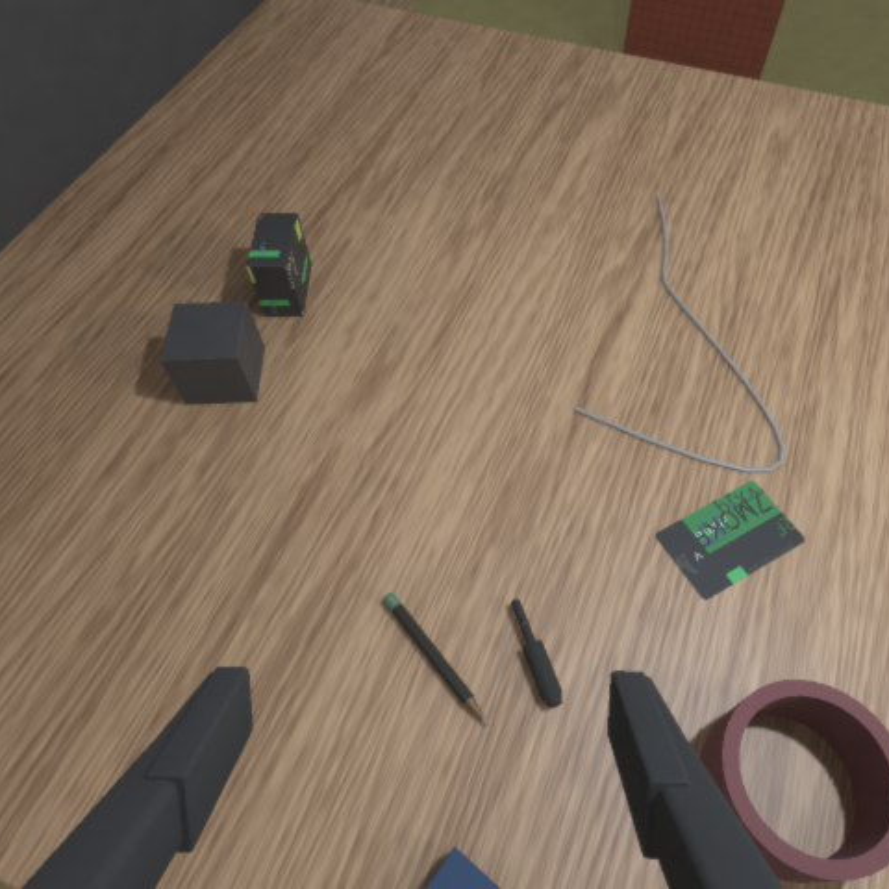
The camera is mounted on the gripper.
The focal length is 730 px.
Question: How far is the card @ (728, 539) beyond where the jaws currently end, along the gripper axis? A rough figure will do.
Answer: 31 centimetres

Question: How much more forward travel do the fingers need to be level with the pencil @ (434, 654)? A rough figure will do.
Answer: 25 centimetres

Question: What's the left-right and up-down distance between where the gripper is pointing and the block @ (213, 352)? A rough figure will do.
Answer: left 17 centimetres; up 4 centimetres

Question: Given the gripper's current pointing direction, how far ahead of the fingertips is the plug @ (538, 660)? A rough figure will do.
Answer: 24 centimetres

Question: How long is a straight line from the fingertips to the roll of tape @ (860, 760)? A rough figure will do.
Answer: 34 centimetres

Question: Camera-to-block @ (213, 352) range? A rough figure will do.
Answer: 51 centimetres

